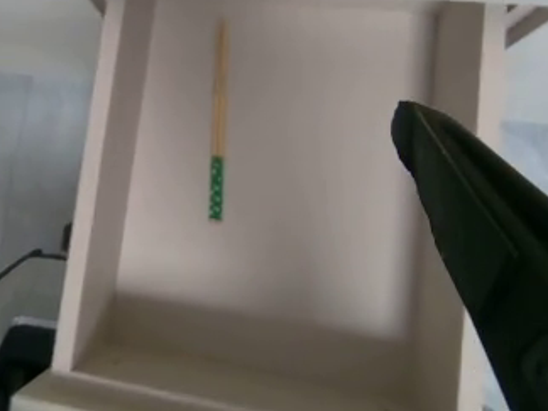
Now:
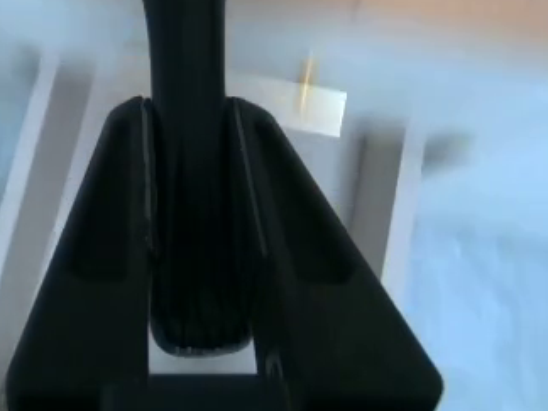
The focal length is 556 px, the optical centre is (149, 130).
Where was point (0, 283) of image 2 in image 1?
[95, 202]
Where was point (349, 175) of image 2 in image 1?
[427, 71]
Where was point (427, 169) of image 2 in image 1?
[513, 47]
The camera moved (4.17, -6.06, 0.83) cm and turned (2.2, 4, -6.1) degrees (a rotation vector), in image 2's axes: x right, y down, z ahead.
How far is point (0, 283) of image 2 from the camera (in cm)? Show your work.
Same point in image 1: (95, 202)
Lens distortion: small
Corrected for the turn = (95, 202) rotated by (-2.2, -4, 6.1) degrees = (46, 216)
Disparity in y = 216 - 283 = -67 px
Pixels from centre = 216 - 130 = 86 px
Depth = (focal length * move down - pixels from centre * move ahead) / disparity = (556 * (-6.06) - 86 * 0.83) / (-67) = (-3369.36 - 71.38) / (-67) = -3440.74 / (-67) = 51.4 cm
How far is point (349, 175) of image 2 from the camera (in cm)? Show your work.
Same point in image 1: (427, 71)
Lens distortion: small
Corrected for the turn = (427, 71) rotated by (-2.2, -4, 6.1) degrees = (383, 121)
Disparity in y = 121 - 175 = -54 px
Pixels from centre = 121 - 130 = -9 px
Depth = (focal length * move down - pixels from centre * move ahead) / disparity = (556 * (-6.06) - (-9) * 0.83) / (-54) = (-3369.36 - (-7.47)) / (-54) = -3361.89 / (-54) = 62.3 cm
